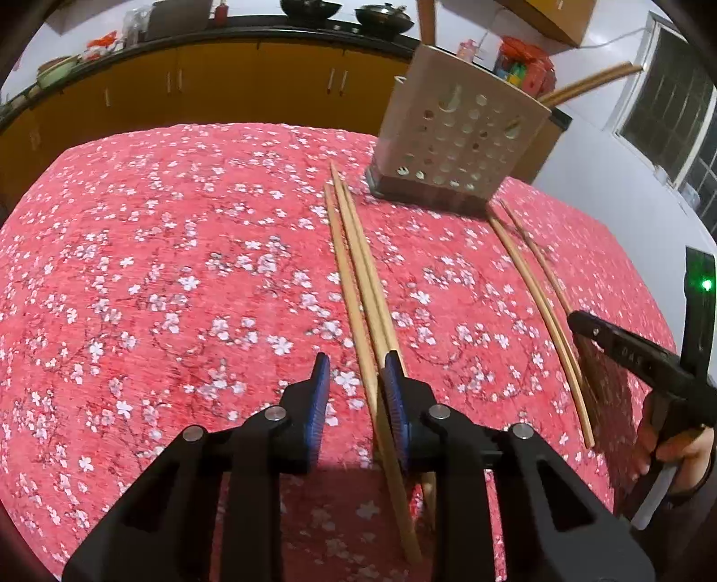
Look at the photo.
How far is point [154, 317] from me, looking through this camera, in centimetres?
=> 12.4 centimetres from the camera.
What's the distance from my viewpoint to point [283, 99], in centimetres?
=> The depth is 101.0 centimetres.
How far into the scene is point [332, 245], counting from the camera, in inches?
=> The camera is 7.4 inches from point [332, 245].
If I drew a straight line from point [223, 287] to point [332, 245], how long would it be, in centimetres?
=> Somewhere around 7.9 centimetres.
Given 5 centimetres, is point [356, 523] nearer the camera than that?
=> nope
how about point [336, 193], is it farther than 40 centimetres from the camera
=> nope
